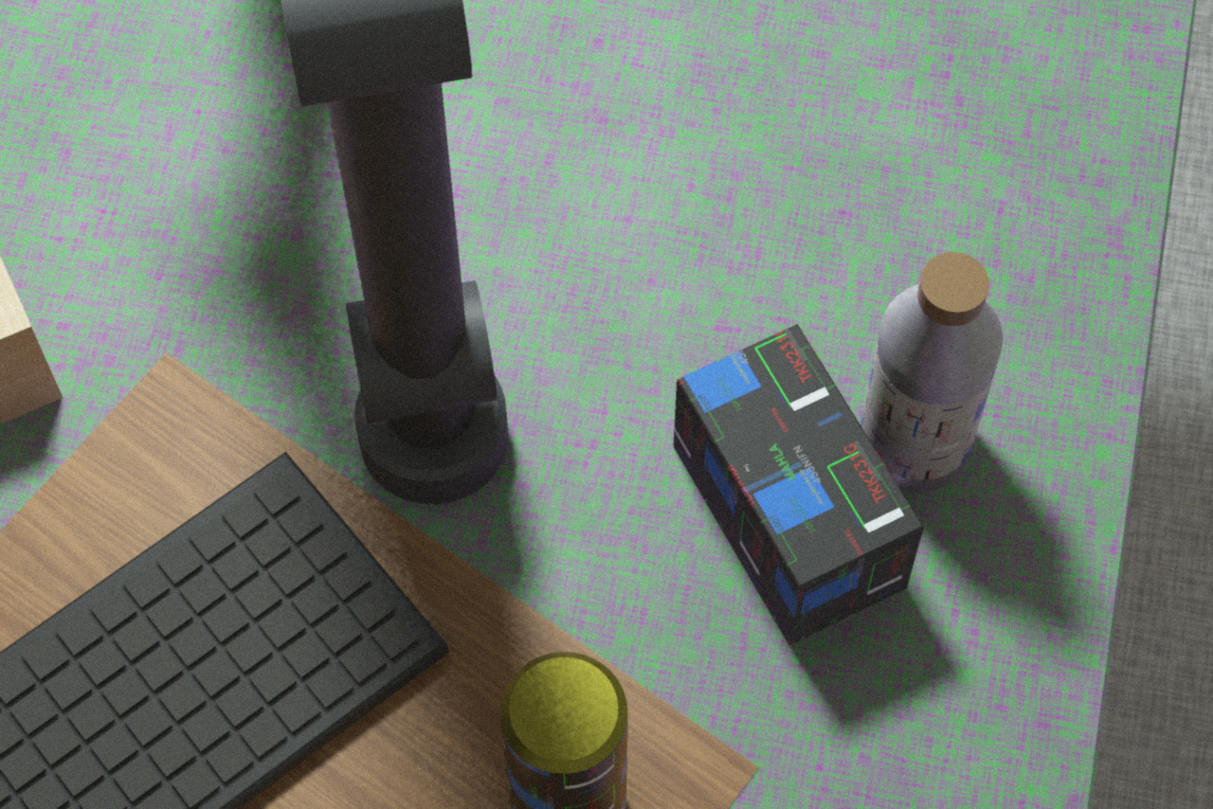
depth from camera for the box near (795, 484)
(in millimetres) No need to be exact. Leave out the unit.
1131
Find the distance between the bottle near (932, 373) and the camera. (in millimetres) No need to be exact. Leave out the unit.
1106
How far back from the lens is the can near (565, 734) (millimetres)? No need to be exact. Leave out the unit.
1015
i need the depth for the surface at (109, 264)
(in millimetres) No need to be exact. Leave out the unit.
1269
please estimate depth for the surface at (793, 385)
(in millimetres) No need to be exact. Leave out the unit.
1154
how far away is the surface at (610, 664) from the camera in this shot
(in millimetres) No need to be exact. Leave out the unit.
1171
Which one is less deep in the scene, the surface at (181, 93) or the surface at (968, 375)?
surface at (968, 375)
